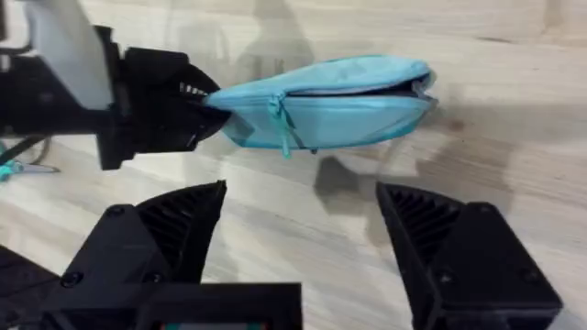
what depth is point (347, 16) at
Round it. 36 centimetres
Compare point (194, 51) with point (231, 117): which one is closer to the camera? point (231, 117)
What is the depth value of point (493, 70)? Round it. 31 centimetres
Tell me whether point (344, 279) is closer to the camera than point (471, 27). no
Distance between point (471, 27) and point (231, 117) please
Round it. 25 centimetres
